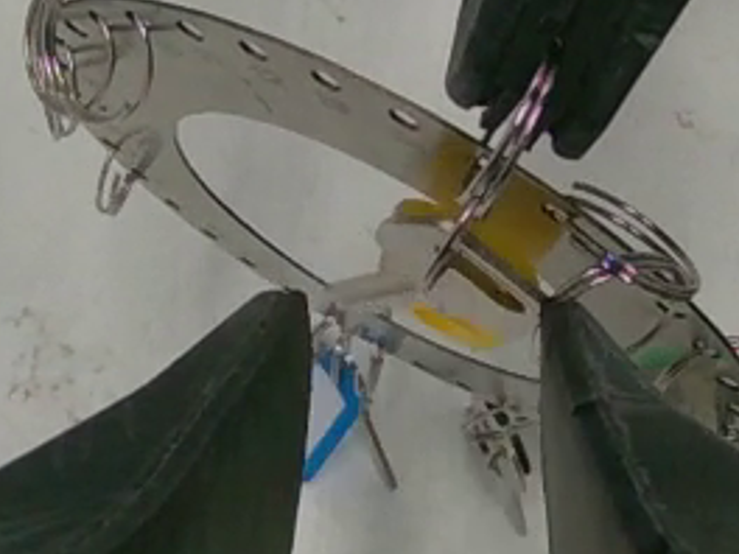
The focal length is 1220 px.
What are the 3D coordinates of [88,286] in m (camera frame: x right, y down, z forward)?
(-0.080, 0.002, 0.357)

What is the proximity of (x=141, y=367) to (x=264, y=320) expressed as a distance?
0.731 feet

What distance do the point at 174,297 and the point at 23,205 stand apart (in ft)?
0.174

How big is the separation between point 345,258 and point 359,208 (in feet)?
0.054

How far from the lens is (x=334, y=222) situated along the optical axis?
1.194 ft

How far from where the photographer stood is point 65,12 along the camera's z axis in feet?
0.513

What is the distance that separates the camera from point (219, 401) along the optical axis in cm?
10.7

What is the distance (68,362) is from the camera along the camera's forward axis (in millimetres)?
351

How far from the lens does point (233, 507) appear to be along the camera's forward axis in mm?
103

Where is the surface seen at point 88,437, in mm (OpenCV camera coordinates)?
(-22, 13, 100)

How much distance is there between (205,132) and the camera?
37.1 centimetres

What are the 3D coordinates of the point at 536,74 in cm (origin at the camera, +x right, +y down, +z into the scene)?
(1.9, -2.3, 13.5)

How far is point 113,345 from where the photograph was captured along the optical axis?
1.156 ft

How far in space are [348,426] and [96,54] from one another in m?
0.203

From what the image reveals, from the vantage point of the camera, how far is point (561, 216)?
14.4 centimetres

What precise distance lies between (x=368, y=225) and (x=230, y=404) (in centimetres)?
25.9

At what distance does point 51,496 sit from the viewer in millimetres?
87

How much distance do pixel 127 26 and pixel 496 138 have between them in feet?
0.163
